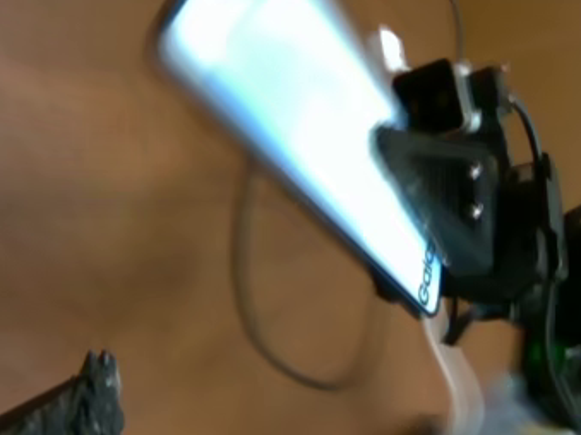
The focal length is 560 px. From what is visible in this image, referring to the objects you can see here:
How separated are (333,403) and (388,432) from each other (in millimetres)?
118

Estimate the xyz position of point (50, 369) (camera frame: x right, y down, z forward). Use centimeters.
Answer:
(-12.3, 7.9, 31.9)

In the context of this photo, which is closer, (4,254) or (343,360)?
(4,254)

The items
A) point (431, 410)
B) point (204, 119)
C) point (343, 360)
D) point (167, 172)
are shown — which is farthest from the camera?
point (431, 410)

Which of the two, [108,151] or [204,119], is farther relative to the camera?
[204,119]

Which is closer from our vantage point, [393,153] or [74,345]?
[393,153]

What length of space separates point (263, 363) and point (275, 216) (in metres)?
0.124

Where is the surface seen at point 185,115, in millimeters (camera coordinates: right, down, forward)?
(-73, -74, 423)

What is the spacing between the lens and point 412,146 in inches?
8.71

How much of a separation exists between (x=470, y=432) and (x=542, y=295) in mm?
632

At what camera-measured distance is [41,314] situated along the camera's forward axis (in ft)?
1.046

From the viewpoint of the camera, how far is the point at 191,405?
1.286 ft

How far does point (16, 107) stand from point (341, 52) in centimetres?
19.9

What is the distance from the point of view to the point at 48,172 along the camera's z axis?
33.2cm

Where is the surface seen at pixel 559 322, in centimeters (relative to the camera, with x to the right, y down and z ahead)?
(16.1, 6.4, 31.4)

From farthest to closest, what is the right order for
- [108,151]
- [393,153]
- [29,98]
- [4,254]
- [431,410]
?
[431,410]
[108,151]
[29,98]
[4,254]
[393,153]

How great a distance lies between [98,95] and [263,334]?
0.709ft

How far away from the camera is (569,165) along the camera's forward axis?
92.8cm

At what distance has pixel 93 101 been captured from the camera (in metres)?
0.360

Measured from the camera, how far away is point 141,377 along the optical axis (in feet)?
1.193

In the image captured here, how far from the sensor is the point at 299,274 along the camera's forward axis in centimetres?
51.3

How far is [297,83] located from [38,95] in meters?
0.204

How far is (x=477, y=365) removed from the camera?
2.892 feet
